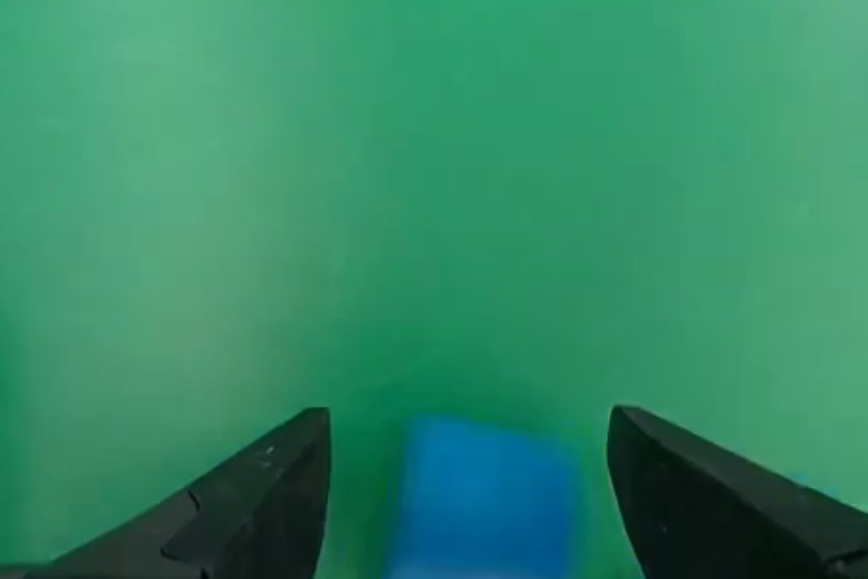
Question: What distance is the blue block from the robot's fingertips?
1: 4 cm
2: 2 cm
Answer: 2

